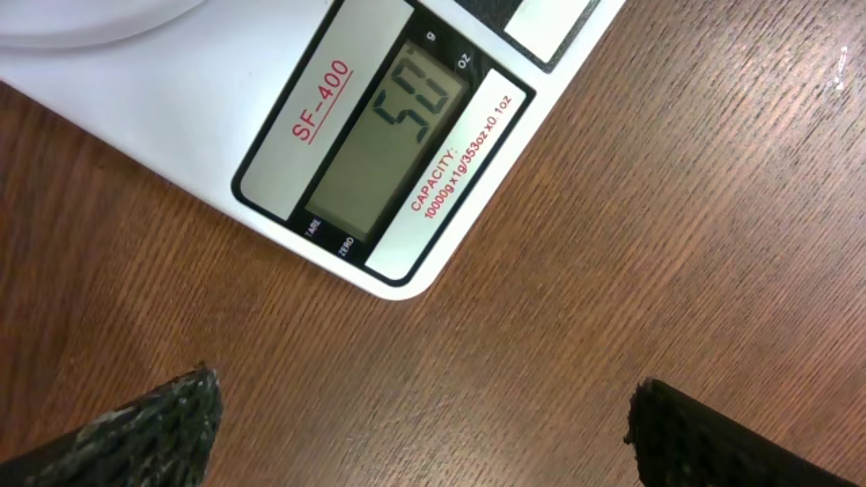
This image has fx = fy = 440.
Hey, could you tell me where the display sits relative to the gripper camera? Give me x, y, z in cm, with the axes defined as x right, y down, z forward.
(-0.4, -4.0, 11.6)
